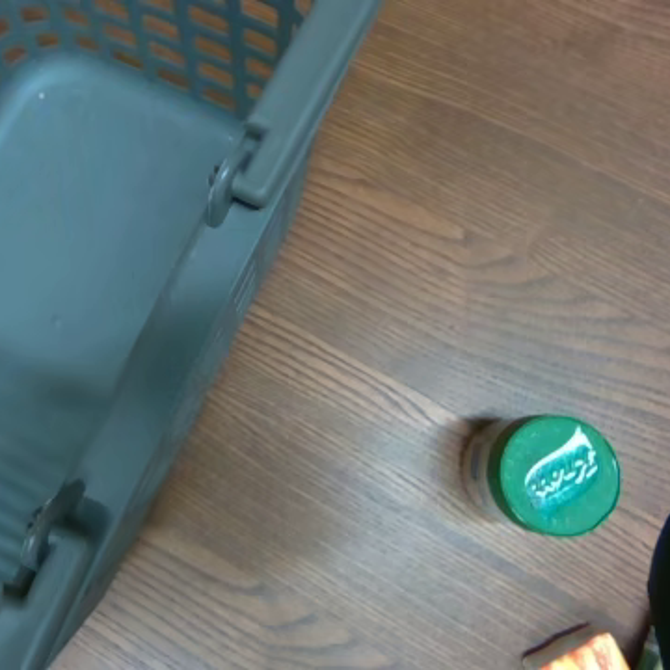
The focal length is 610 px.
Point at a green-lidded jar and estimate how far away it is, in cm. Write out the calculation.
Position in the image: (538, 458)
Edges: (541, 415), (541, 533)
Size in pixels = 533 - 415 = 118 px
Real size ≈ 6.2 cm
Distance from the camera = focal length · real size / size in pixels = 610 · 6.2 / 118 = 32.1 cm
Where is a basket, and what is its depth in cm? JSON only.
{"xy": [0, 174], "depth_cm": 44.2}
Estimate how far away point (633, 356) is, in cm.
42.0
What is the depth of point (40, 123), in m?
0.45
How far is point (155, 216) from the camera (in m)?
0.43
